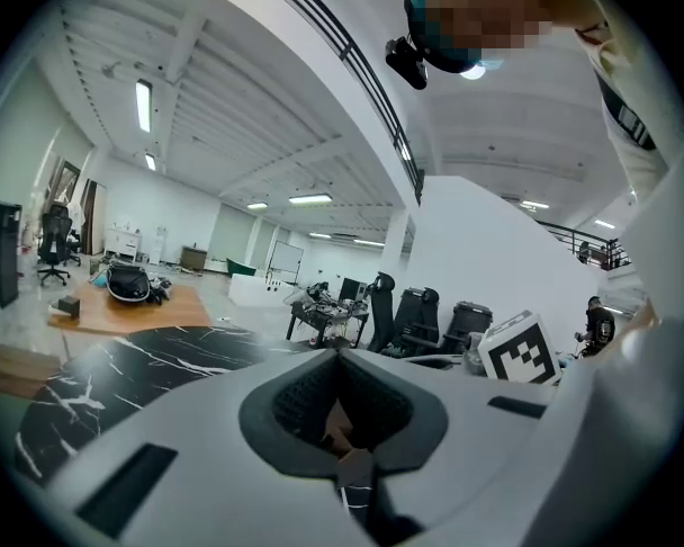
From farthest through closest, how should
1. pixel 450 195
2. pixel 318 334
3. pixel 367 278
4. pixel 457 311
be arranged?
pixel 367 278 → pixel 450 195 → pixel 457 311 → pixel 318 334

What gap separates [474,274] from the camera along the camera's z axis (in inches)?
115.74

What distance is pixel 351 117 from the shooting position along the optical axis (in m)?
1.226

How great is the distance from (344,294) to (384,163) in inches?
103.11

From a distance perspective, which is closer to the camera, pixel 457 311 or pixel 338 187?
pixel 457 311

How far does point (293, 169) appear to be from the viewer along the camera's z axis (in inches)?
109.04

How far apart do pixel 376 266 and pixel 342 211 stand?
2525mm

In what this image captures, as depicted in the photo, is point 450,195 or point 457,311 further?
point 450,195

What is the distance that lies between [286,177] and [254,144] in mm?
1024

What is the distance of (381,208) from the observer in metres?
3.717

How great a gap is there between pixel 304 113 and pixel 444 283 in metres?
3.674

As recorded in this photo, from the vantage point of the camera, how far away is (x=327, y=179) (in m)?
2.969

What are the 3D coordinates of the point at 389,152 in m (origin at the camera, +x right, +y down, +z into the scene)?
(0.635, -1.573, 1.895)

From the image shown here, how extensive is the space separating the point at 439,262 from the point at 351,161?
2602mm

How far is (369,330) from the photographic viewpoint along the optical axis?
2934mm

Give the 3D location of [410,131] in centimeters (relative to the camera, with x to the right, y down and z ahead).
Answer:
(183.4, -374.8, 352.8)

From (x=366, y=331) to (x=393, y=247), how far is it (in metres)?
1.564

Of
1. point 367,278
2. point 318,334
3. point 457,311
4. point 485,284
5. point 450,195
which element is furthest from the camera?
point 367,278

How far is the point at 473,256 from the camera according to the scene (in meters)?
2.982

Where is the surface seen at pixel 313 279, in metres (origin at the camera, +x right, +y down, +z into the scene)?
(-1.202, 0.263, 7.071)

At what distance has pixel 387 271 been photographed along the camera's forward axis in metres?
2.857

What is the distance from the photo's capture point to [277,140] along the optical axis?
6.677 feet

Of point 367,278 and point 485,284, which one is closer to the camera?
point 485,284
